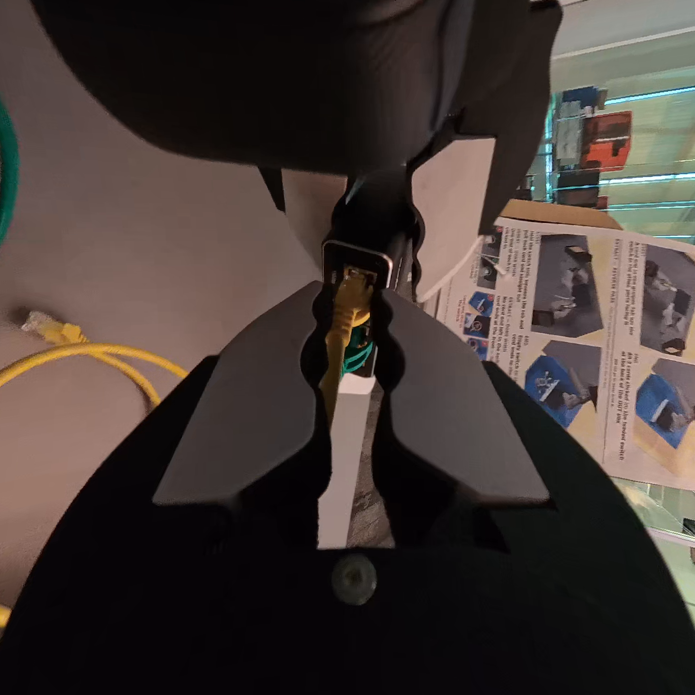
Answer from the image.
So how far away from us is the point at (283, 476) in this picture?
The depth is 71 mm.
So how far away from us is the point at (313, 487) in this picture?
The depth is 77 mm.
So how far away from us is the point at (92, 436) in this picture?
The depth is 276 mm.
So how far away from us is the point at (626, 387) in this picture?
The depth is 427 mm.
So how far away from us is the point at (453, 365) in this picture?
The depth is 93 mm.
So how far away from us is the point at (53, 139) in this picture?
The depth is 224 mm.
